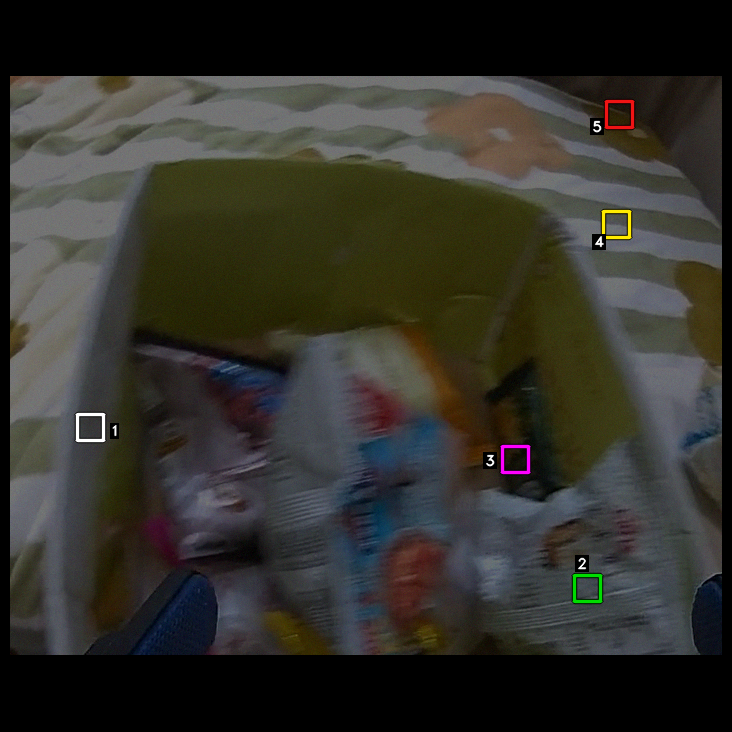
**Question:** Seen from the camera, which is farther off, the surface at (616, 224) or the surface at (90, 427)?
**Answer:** the surface at (616, 224)

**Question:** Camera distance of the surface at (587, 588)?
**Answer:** 8.1in

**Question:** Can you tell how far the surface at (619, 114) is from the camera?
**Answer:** 48.7in

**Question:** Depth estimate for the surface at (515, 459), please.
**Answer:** 13.7in

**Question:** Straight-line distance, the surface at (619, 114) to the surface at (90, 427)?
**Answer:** 56.4in

